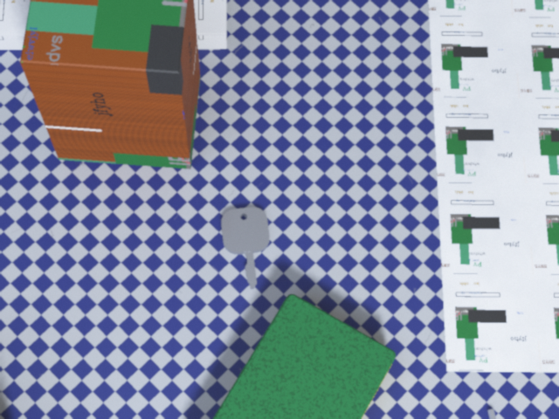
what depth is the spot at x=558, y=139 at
~27.9 inches

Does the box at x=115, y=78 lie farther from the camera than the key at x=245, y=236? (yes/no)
no

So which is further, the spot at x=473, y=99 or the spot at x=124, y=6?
the spot at x=473, y=99

